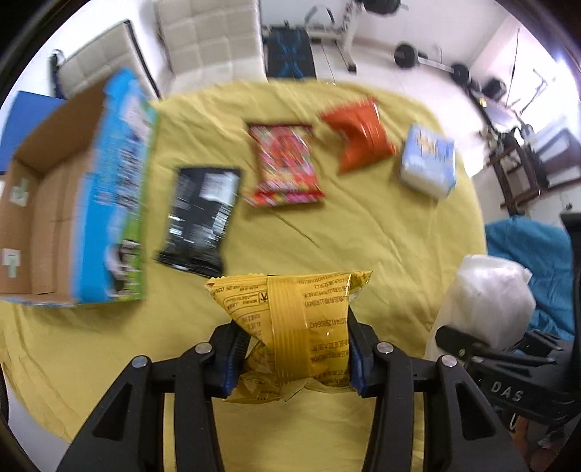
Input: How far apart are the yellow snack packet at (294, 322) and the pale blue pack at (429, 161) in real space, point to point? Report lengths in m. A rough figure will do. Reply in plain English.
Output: I'd say 0.25m.
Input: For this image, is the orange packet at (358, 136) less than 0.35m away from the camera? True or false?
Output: True
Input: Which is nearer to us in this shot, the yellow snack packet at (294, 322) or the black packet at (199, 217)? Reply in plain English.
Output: The yellow snack packet is closest.
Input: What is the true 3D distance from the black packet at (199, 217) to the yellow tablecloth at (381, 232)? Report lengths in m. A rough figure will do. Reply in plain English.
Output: Estimated: 0.20m.
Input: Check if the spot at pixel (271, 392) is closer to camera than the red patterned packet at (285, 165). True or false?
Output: True
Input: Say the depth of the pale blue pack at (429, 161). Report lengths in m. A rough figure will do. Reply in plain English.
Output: Close to 0.21m.
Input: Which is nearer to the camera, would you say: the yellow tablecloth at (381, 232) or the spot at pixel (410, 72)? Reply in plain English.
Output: I'd say the yellow tablecloth at (381, 232).
